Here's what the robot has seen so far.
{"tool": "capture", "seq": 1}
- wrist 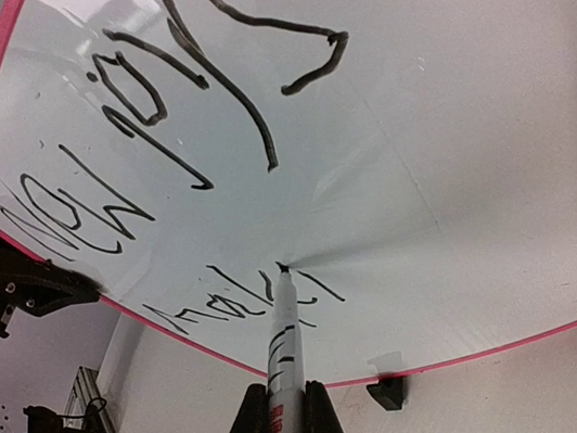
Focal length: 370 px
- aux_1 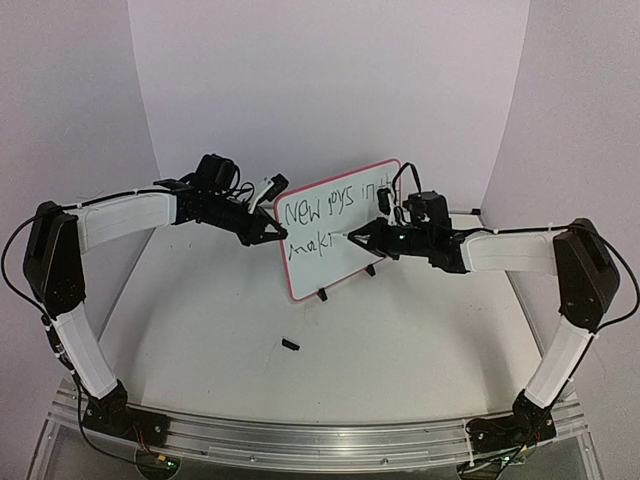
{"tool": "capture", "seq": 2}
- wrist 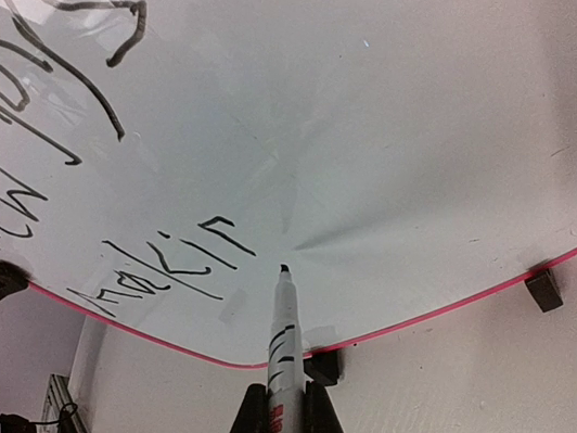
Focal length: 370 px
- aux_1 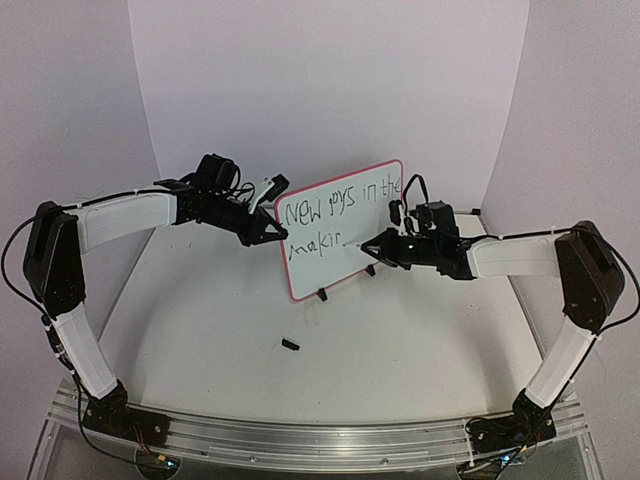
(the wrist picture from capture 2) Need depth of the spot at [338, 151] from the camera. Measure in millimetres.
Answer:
114mm.
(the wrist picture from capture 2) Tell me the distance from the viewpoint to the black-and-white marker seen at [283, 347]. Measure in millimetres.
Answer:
105mm.
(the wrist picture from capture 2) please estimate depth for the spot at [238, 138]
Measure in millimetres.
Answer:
110mm.
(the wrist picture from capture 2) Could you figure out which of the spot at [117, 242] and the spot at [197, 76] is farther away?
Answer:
The spot at [117, 242].
